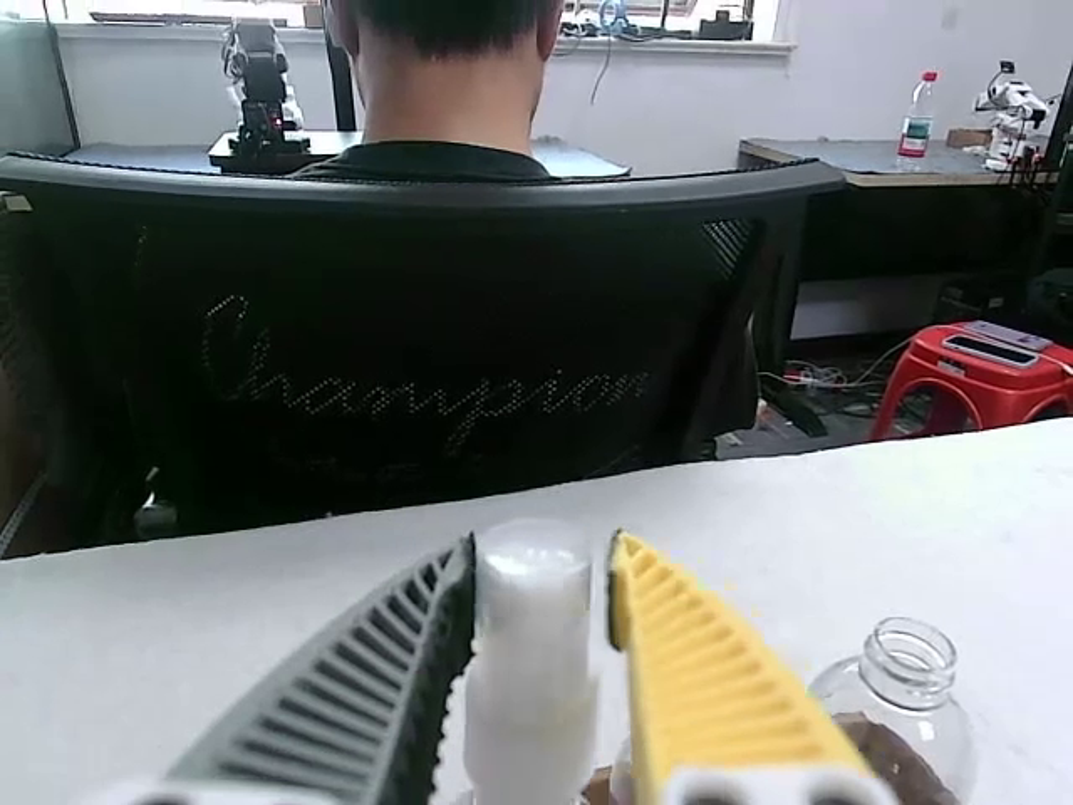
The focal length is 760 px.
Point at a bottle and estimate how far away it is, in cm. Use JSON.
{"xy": [922, 113], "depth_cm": 180.4}
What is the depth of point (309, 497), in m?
0.54
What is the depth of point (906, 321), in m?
2.23
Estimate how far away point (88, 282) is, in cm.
42.8
